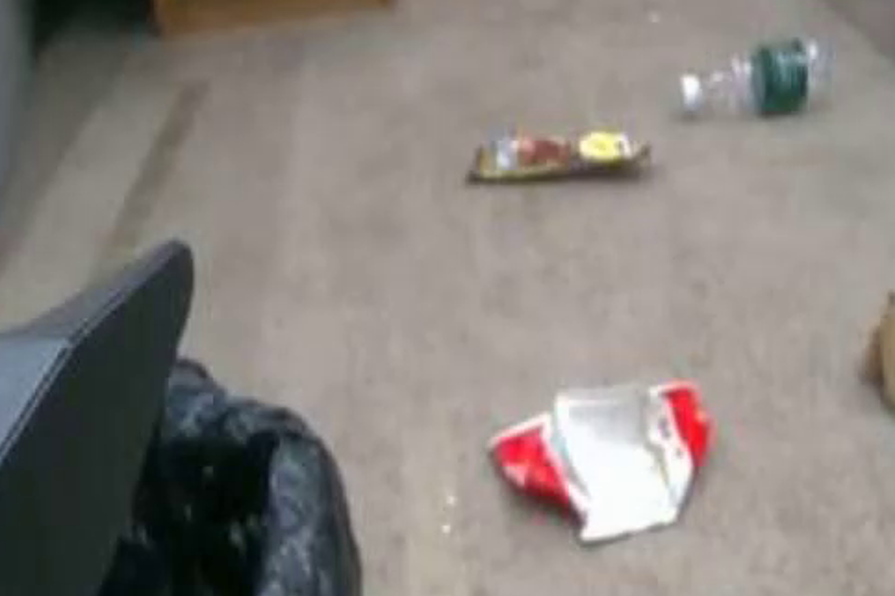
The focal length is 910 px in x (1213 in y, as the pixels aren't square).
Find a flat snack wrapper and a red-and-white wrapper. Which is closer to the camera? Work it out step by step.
Flat snack wrapper: at (562, 156), depth ≈ 103.6 cm
Red-and-white wrapper: at (606, 456), depth ≈ 65.2 cm
Compare the depths: 65.2 < 103.6
Closer: red-and-white wrapper
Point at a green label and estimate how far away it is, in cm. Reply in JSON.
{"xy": [768, 82], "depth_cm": 108.8}
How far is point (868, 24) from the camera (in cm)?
130.1
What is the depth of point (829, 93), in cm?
114.2
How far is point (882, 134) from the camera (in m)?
1.043
